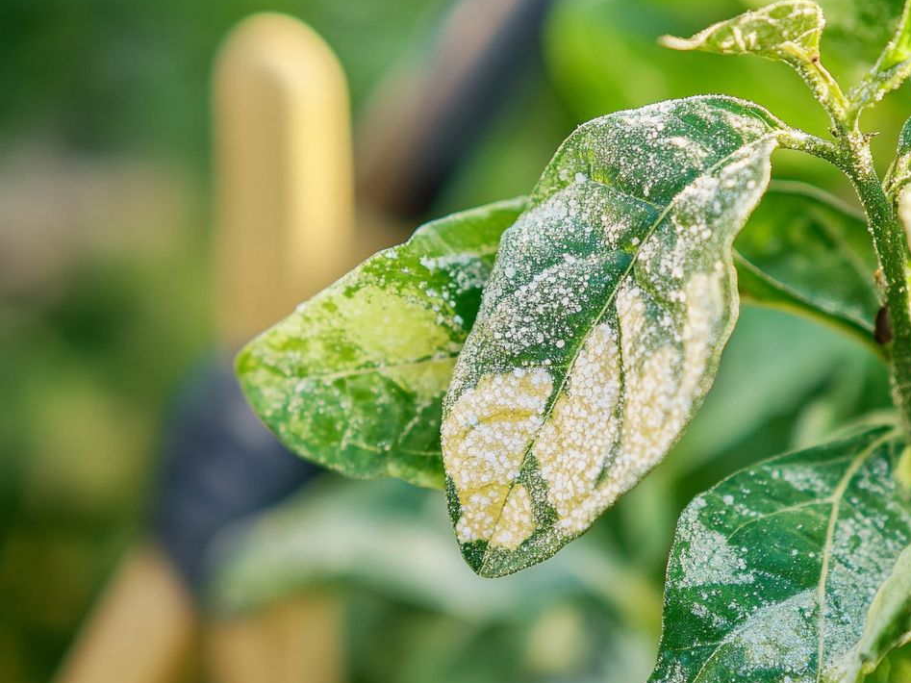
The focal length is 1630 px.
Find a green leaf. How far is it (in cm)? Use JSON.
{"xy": [601, 323], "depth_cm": 19.0}
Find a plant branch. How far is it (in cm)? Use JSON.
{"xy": [900, 320], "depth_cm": 20.2}
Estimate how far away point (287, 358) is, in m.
0.22
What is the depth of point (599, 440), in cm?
18.6
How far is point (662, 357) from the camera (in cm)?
18.3
